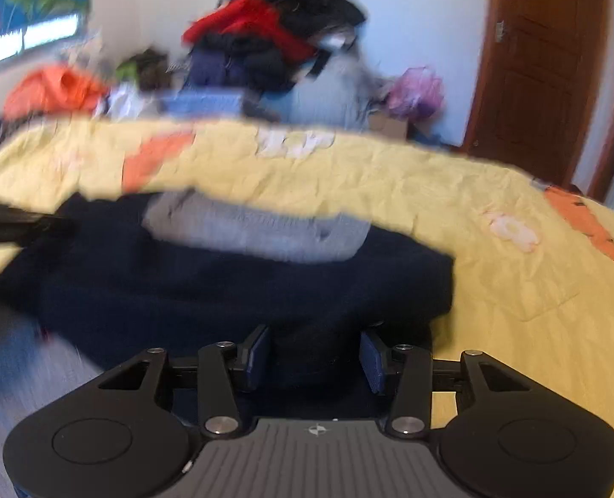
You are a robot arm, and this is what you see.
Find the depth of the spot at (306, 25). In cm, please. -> Somewhere near 134.4 centimeters.
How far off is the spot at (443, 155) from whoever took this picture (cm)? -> Around 41.2 centimeters.
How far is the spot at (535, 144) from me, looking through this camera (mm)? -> Maybe 1689 millimeters.
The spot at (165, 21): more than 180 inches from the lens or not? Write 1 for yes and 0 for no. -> 0
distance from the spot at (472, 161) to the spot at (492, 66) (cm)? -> Roughly 178.8 centimeters in a straight line.
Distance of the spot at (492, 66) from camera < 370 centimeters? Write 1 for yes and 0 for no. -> 1
